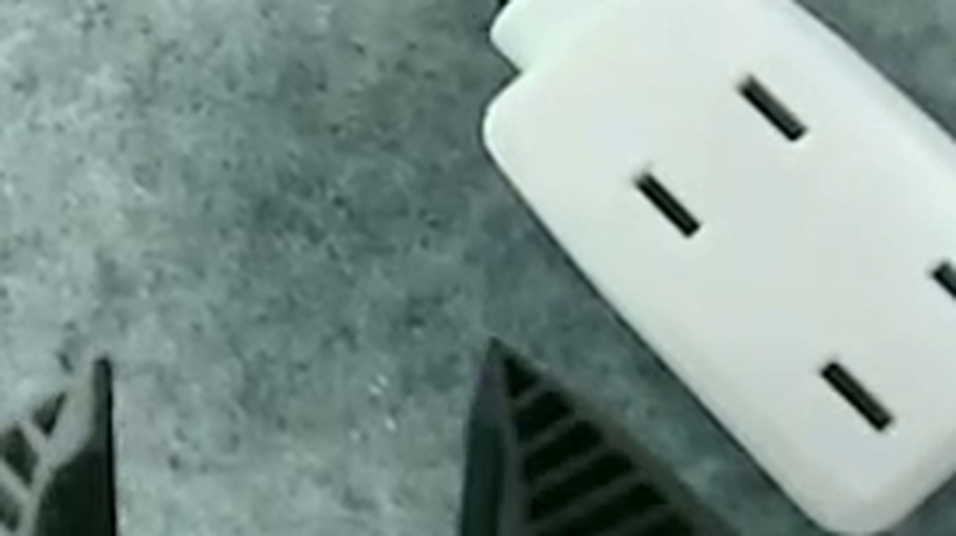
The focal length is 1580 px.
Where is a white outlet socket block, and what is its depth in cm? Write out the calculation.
Pixel: (863, 306)
Endpoints: (641, 337), (891, 87)
Size in pixels = sqrt((891 - 641)**2 + (337 - 87)**2) = 354 px
Actual size ~ 2.9 cm
Distance from the camera = focal length * actual size / size in pixels = 1580 * 2.9 / 354 = 12.9 cm
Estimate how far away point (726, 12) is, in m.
0.137
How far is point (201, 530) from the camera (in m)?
0.163
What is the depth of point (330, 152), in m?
0.163
